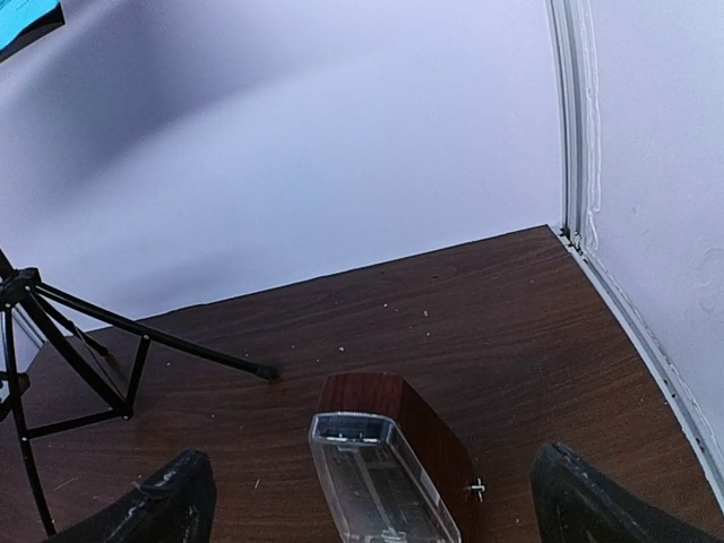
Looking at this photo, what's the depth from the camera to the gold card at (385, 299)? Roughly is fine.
I'd need a view that shows the gold card, and this one doesn't.
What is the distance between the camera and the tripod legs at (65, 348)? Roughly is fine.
roughly 35 centimeters
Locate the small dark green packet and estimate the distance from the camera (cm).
I don't see any small dark green packet in this image.
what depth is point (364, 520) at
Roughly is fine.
roughly 19 centimeters
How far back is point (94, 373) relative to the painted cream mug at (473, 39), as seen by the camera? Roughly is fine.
There isn't a painted cream mug in this view.
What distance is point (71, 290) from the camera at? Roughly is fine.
roughly 62 centimeters
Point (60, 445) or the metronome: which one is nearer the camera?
the metronome
